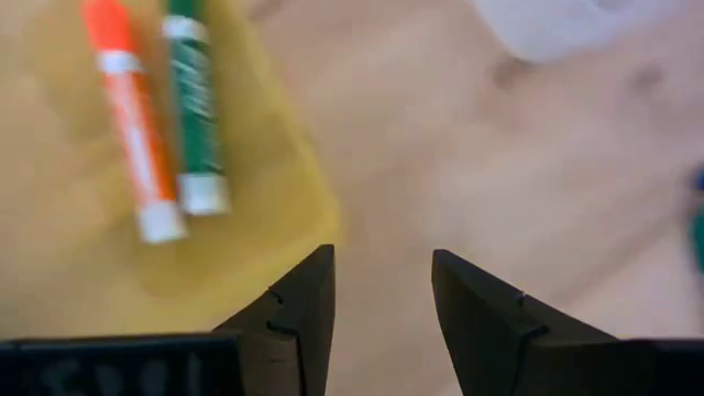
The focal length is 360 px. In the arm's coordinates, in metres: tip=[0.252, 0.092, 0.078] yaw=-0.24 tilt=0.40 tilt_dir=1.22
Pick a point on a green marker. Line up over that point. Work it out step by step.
Green marker: pixel (201, 180)
Where the gripper would land: (369, 245)
Offset right in the picture ≈ -0.076 m
Offset up in the picture ≈ 0.031 m
Picture right, in the arm's axes = (cos(yaw), sin(yaw)) = (cos(-0.24), sin(-0.24)) = (0.971, -0.238)
Picture up, in the arm's axes = (-sin(yaw), cos(yaw)) = (0.238, 0.971)
Move = offset right × picture right + offset up × picture up = -0.076 × (0.971, -0.238) + 0.031 × (0.238, 0.971) = (-0.066, 0.048) m
Target = tip + move = (0.252, 0.092) + (-0.066, 0.048) = (0.186, 0.140) m
Length of the move = √((-0.066)² + 0.048²) = 0.082 m
Already lined up (within 0.02 m)? 0.082 ≥ 0.02, so no
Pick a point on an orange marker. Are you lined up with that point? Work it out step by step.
Orange marker: pixel (162, 227)
Where the gripper would land: (369, 245)
Offset right in the picture ≈ -0.091 m
Offset up in the picture ≈ 0.011 m
Picture right, in the arm's axes = (cos(yaw), sin(yaw)) = (cos(-0.24), sin(-0.24)) = (0.971, -0.238)
Picture up, in the arm's axes = (-sin(yaw), cos(yaw)) = (0.238, 0.971)
Move = offset right × picture right + offset up × picture up = -0.091 × (0.971, -0.238) + 0.011 × (0.238, 0.971) = (-0.086, 0.032) m
Target = tip + move = (0.252, 0.092) + (-0.086, 0.032) = (0.166, 0.124) m
Length of the move = √((-0.086)² + 0.032²) = 0.092 m
Lined up (within 0.02 m)? 0.092 ≥ 0.02, so no
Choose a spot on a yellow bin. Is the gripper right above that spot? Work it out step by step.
Yellow bin: pixel (116, 285)
Where the gripper would land: (369, 245)
Offset right in the picture ≈ -0.129 m
Offset up in the picture ≈ -0.019 m
Picture right, in the arm's axes = (cos(yaw), sin(yaw)) = (cos(-0.24), sin(-0.24)) = (0.971, -0.238)
Picture up, in the arm's axes = (-sin(yaw), cos(yaw)) = (0.238, 0.971)
Move = offset right × picture right + offset up × picture up = -0.129 × (0.971, -0.238) + (-0.019) × (0.238, 0.971) = (-0.130, 0.012) m
Target = tip + move = (0.252, 0.092) + (-0.130, 0.012) = (0.122, 0.104) m
Length of the move = √((-0.130)² + 0.012²) = 0.131 m
Lined up (within 0.02 m)? 0.131 ≥ 0.02, so no
